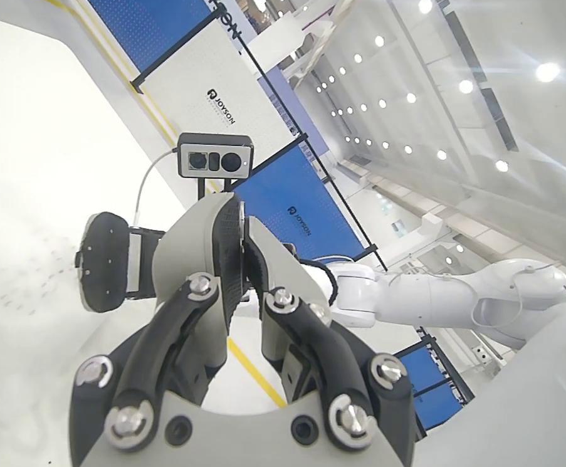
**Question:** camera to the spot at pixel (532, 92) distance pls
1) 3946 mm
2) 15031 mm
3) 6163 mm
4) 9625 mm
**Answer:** 3)

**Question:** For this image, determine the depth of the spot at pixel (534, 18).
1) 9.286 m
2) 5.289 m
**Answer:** 2)

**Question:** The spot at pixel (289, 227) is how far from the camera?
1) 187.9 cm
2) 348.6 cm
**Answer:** 2)

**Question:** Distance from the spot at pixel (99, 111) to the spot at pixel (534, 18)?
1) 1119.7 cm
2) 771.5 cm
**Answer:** 2)

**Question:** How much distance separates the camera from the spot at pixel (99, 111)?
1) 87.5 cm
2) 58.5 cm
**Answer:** 2)

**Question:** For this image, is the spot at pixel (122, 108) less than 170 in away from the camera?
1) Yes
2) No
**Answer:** 1)

